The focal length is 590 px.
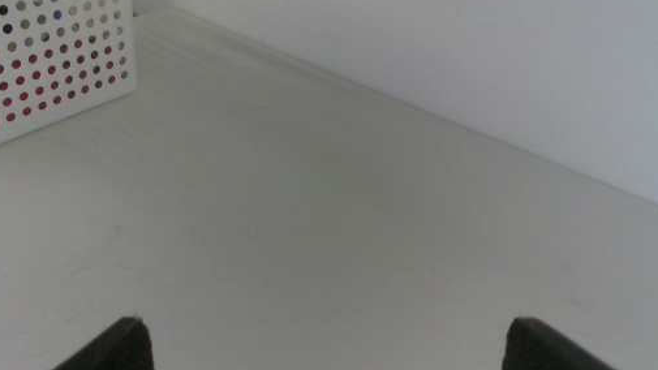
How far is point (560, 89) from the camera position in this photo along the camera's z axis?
22.08 inches

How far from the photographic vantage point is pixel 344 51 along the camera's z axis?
692 millimetres

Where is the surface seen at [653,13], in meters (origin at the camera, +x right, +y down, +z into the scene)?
(0.257, -0.136, 0.490)

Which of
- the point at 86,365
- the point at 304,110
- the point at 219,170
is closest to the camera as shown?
the point at 86,365

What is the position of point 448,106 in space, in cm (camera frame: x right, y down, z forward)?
(12.7, -8.4, 64.1)

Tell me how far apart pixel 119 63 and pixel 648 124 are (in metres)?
0.498

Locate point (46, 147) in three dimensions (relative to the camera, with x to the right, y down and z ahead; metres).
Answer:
(-0.262, -0.035, 0.534)

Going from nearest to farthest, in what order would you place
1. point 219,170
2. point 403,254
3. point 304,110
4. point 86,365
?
point 86,365 < point 403,254 < point 219,170 < point 304,110

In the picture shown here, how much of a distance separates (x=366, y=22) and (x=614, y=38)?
0.815ft

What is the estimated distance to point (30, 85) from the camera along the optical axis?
0.522m

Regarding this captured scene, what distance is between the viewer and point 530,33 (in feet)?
1.823

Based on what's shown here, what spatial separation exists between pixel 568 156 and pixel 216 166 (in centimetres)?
33.7

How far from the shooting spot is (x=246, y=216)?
1.587 ft

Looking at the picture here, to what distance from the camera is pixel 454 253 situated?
471 millimetres

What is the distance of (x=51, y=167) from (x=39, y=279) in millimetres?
141

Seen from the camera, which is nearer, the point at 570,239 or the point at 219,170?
the point at 570,239

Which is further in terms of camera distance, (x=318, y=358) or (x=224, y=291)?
(x=224, y=291)

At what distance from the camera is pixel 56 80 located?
1.776ft

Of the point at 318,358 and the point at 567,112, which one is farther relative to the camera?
the point at 567,112

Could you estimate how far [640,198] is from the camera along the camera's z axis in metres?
0.558

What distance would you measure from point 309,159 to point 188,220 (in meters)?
0.142

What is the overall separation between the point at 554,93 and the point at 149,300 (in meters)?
0.408

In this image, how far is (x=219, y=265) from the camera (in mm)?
434
